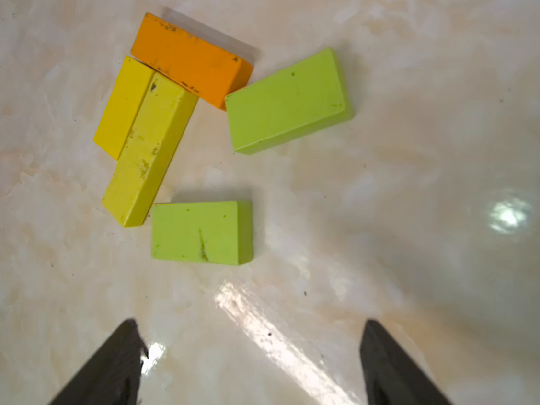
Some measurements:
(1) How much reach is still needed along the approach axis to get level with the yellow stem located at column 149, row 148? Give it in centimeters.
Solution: About 11.8 centimeters
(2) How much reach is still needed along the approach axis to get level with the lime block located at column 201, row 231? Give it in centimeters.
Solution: About 7.6 centimeters
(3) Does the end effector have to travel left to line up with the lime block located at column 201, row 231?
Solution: Yes
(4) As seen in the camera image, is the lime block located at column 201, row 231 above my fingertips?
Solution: Yes
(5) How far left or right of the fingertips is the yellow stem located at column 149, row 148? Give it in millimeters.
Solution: Left 67 millimeters
